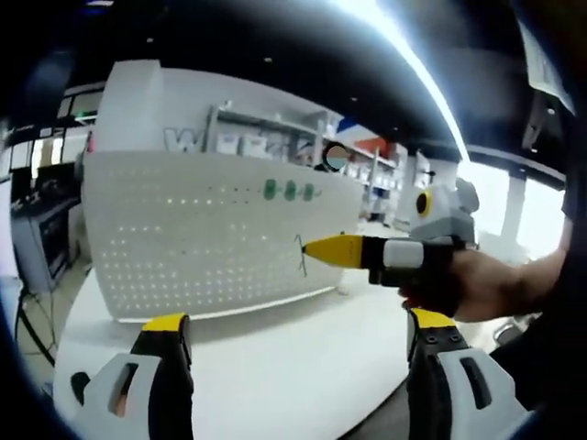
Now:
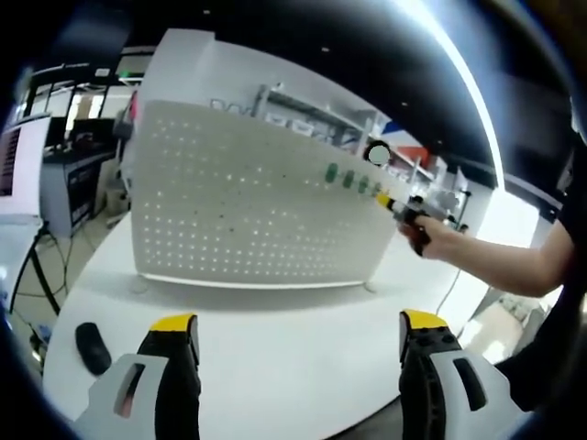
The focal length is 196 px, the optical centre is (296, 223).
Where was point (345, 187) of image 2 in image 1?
[288, 199]
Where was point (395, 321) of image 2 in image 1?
[374, 319]
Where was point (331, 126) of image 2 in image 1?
[285, 135]
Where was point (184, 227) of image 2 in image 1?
[143, 269]
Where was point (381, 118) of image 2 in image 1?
[333, 118]
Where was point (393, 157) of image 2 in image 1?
[352, 153]
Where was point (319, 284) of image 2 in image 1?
[287, 299]
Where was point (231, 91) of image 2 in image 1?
[182, 116]
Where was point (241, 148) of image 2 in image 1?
[174, 183]
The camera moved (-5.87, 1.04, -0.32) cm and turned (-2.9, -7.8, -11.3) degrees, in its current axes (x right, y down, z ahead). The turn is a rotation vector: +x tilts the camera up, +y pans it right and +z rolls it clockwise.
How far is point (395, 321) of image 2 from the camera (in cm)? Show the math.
In image 1: (374, 319)
Lens distortion: too large to triangulate
Depth by eye ≈ 47.3 cm
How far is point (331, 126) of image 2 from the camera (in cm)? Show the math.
In image 1: (285, 135)
Lens distortion: too large to triangulate
Depth by eye ≈ 288.2 cm
